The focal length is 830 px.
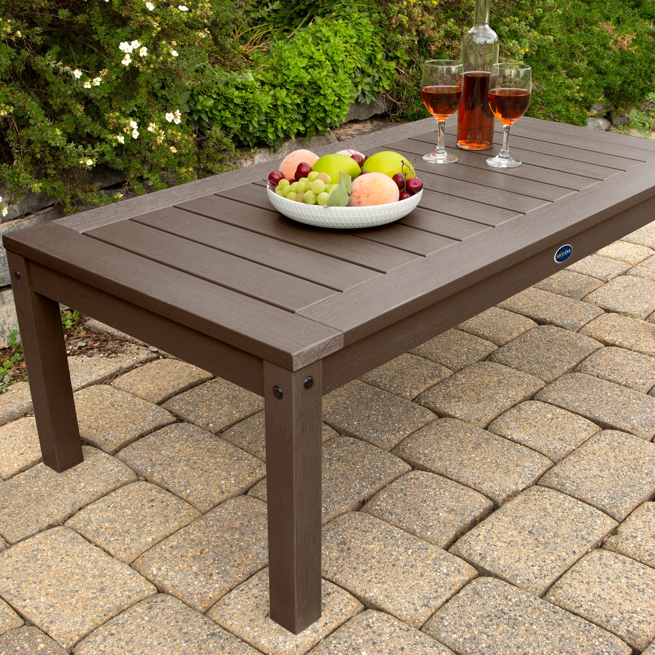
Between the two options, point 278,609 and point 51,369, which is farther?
point 51,369

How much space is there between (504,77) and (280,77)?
170cm

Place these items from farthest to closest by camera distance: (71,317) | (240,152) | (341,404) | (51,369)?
(240,152)
(71,317)
(341,404)
(51,369)

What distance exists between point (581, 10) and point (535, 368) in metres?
4.01

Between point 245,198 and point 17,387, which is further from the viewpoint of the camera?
point 17,387

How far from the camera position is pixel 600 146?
270cm

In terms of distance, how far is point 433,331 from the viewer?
179cm

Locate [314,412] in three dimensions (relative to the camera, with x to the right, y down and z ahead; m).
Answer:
(-0.02, 0.16, 1.57)

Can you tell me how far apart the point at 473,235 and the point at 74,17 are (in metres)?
1.81

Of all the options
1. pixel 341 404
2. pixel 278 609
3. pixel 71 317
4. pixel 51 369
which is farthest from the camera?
pixel 71 317

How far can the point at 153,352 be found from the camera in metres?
2.92

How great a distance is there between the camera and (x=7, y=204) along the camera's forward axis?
2.88 m

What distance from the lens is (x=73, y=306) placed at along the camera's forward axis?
1920mm

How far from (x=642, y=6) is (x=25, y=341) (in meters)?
5.49

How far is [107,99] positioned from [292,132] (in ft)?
3.06

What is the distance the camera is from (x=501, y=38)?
502 centimetres

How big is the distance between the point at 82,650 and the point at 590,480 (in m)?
1.31

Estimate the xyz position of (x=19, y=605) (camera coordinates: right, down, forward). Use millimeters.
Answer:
(-674, 608, 1872)

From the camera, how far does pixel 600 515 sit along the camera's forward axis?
6.83 ft

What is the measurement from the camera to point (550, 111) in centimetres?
468

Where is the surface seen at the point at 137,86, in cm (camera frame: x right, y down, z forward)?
(-71, -90, 311)

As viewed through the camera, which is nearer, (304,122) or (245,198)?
(245,198)

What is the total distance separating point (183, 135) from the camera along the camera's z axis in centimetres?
319
